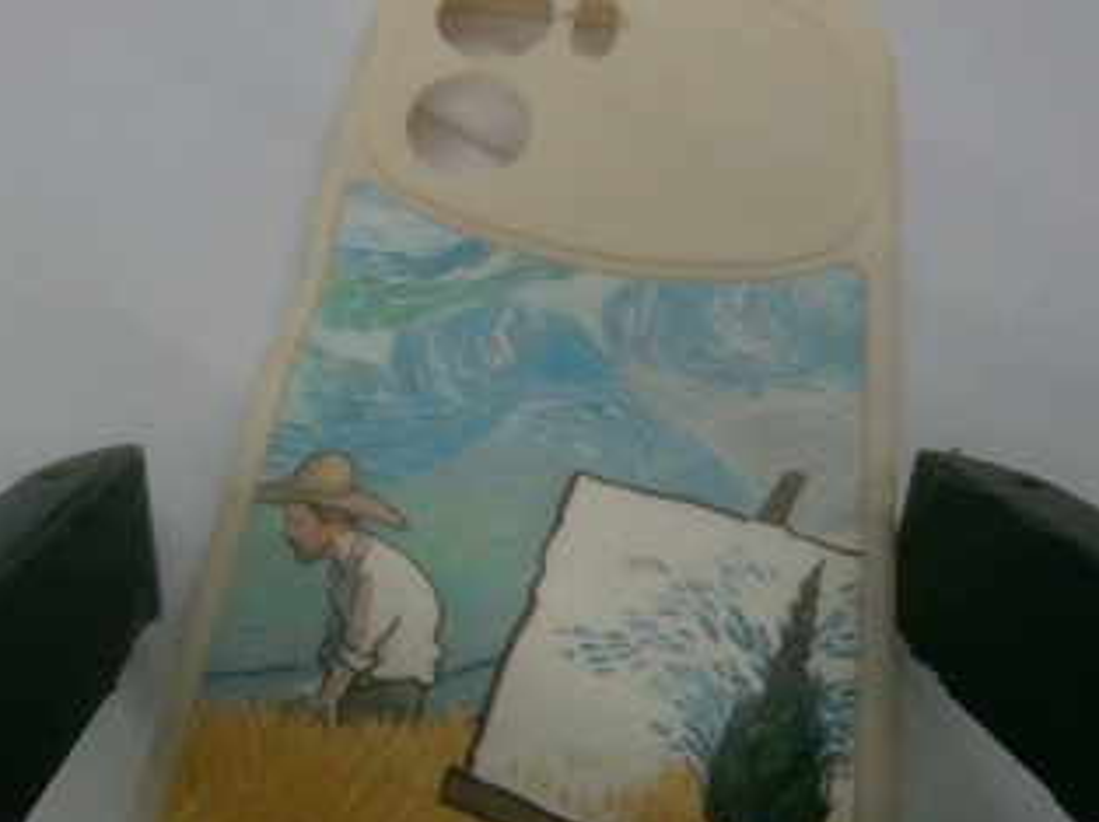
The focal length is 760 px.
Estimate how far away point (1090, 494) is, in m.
0.102
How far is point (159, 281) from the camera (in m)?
0.118
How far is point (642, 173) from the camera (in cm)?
11.6
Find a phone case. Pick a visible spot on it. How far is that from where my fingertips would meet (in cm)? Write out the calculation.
Where the fingertips would meet: pixel (506, 478), depth ≈ 11.2 cm
Phone case: pixel (537, 638), depth ≈ 9.4 cm
Forward = object depth - fingertip depth = 9.4 - 11.2 = -1.8 cm
Right of the fingertips ≈ 0.2 cm
Down from the fingertips ≈ 1.9 cm
Total distance = √(forward² + right² + down²) = √((-1.8)² + 0.2² + 1.9²) = 2.6 cm
